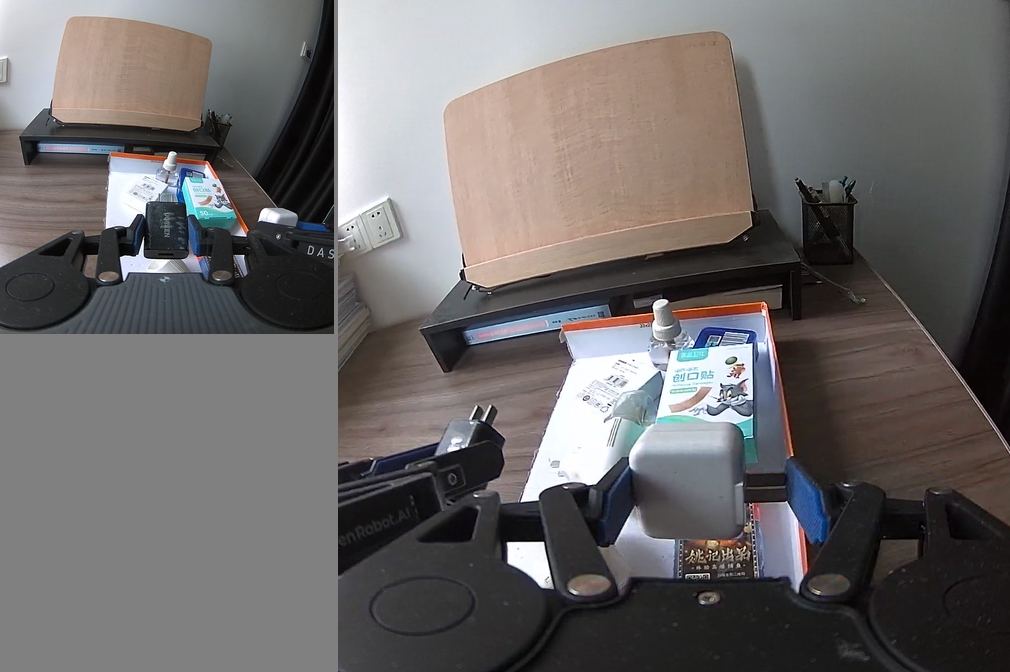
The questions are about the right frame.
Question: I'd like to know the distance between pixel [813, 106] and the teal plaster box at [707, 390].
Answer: 48.5 centimeters

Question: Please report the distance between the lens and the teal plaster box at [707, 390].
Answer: 30.2 centimeters

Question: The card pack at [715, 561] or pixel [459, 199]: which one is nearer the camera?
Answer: the card pack at [715, 561]

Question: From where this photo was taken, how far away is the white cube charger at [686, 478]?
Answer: 12.5 centimeters

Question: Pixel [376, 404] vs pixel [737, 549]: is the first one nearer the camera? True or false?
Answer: false

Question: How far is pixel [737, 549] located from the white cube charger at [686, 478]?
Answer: 14.8 centimeters

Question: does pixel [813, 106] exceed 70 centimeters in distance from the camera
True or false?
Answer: false

